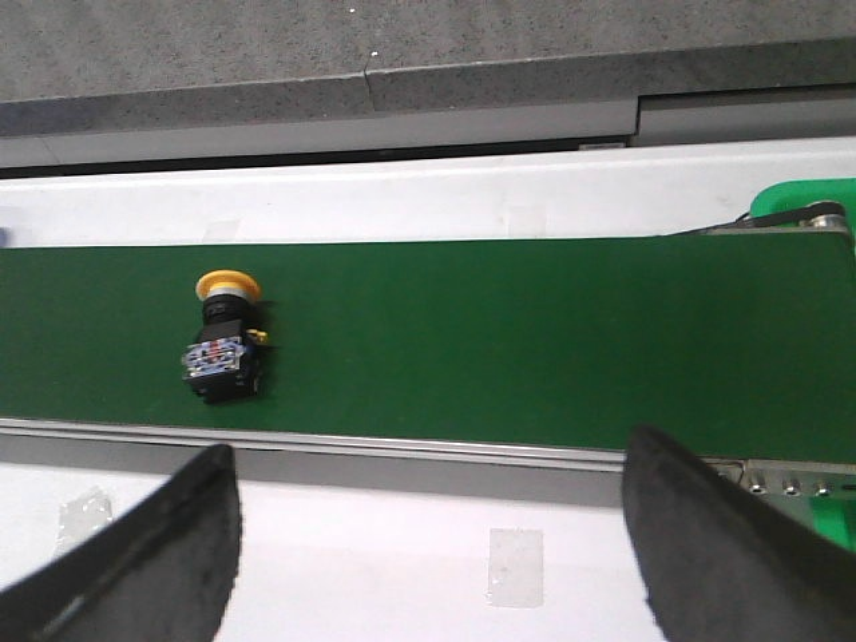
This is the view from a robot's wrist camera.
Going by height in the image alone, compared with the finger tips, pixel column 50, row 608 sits lower.
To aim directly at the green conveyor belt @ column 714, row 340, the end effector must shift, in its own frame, down.
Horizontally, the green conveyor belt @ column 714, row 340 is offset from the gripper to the right.
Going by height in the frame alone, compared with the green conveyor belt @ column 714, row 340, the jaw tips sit lower.
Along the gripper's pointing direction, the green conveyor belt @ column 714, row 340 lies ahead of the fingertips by 23 cm.
